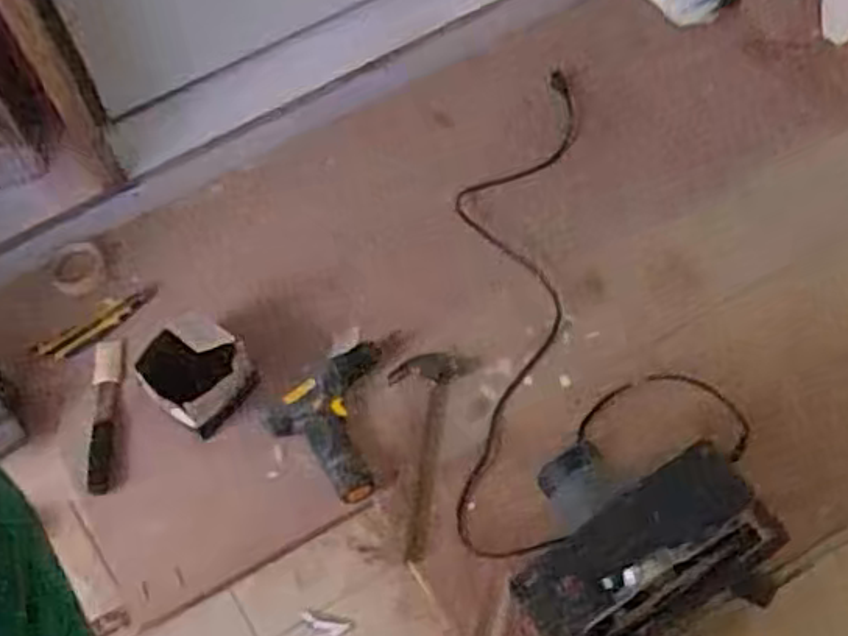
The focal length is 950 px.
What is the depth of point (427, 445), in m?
1.250
